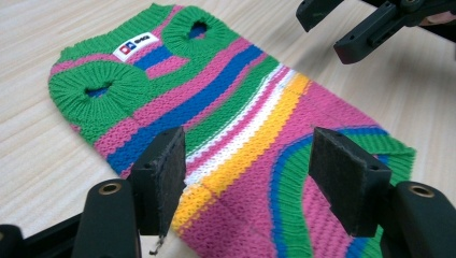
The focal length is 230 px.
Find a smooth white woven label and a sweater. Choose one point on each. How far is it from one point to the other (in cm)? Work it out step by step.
Smooth white woven label: at (136, 45), depth ≈ 19.3 cm
Sweater: at (231, 133), depth ≈ 16.4 cm
Offset across the image ≈ 10.8 cm
Depth offset = 19.3 − 16.4 = 2.9 cm
Straight-line distance = √(offset across the image² + depth offset²) = √(10.8² + 2.9²) = 11.2 cm
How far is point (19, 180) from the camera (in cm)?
13.5
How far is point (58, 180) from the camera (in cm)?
13.8
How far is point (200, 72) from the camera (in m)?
0.19
